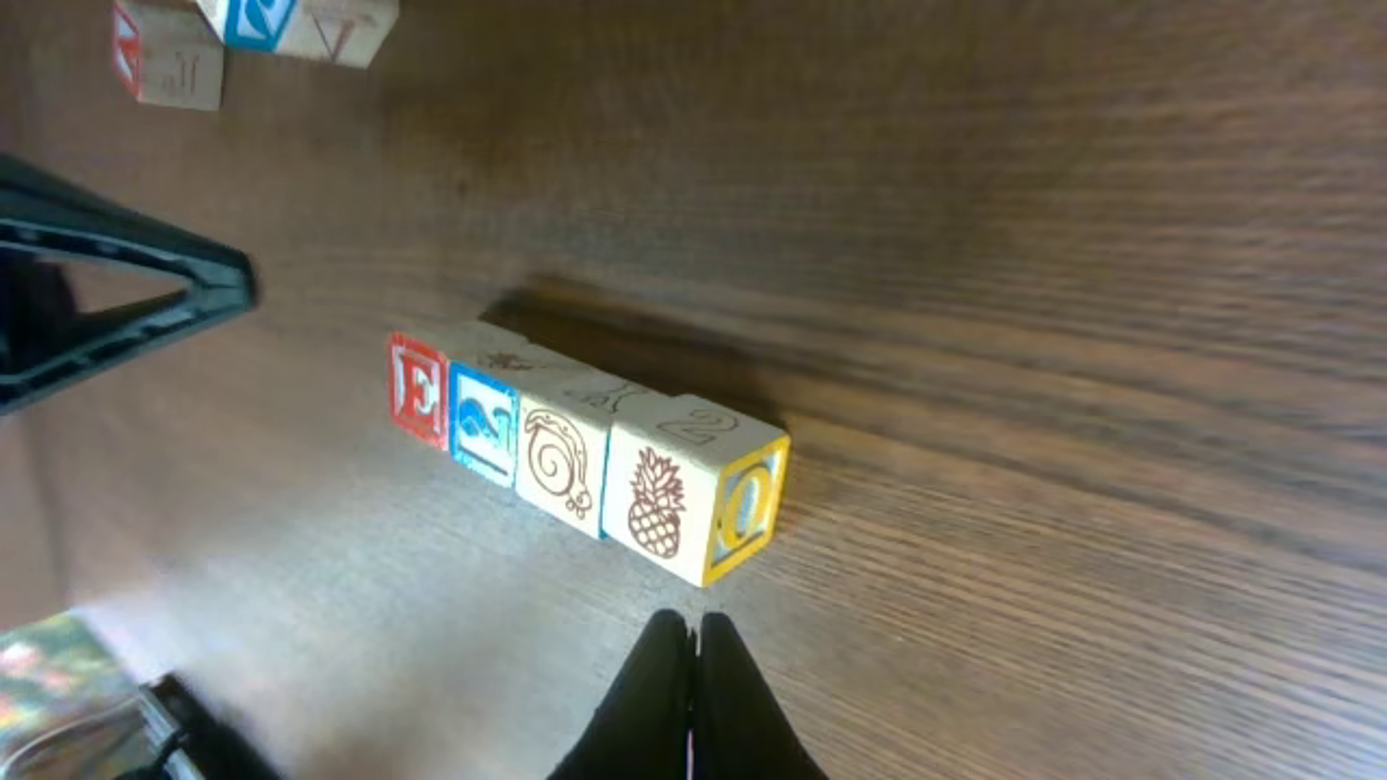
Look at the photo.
<question>How wide does the block located at (696, 456) measure? A rough figure will do.</question>
<answer>Approx. 4 cm</answer>
<question>the depth at the block located at (696, 456)? A rough figure will do.</question>
<answer>Approx. 15 cm</answer>
